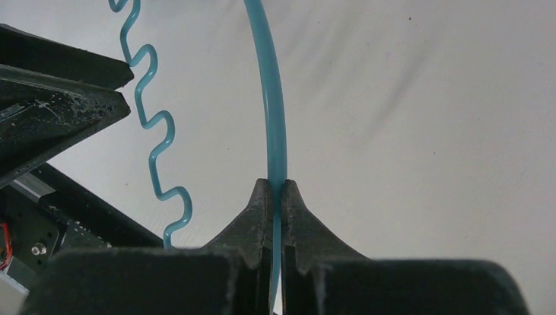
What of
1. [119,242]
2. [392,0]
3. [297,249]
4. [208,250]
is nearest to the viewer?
[208,250]

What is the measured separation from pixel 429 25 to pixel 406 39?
0.019 m

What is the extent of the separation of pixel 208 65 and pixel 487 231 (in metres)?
0.271

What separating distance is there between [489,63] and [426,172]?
0.306 ft

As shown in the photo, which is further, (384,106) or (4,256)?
(4,256)

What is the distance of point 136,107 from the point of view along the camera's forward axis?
1.014 feet

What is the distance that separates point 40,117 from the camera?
0.437 ft

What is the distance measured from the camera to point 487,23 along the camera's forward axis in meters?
0.231

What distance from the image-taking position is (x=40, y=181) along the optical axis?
1.184 feet

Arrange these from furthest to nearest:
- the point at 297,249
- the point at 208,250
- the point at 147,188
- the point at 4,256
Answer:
the point at 4,256 > the point at 147,188 > the point at 297,249 > the point at 208,250

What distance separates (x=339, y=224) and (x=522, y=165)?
5.90 inches

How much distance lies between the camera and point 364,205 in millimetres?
282

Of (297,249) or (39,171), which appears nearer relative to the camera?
(297,249)

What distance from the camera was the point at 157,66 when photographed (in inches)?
11.61

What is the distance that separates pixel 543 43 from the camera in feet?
0.742

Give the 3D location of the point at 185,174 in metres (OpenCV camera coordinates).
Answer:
(-0.087, 0.016, 0.313)

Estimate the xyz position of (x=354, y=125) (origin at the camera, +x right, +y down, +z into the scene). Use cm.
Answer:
(6.3, -2.7, 26.8)

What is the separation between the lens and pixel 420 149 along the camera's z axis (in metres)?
0.261

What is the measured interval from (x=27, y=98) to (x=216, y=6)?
0.598 ft

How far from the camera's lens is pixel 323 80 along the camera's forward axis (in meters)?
0.266

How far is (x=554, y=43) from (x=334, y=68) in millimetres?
155

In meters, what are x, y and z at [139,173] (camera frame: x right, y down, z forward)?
(-0.136, 0.015, 0.324)

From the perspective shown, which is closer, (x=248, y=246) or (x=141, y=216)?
(x=248, y=246)
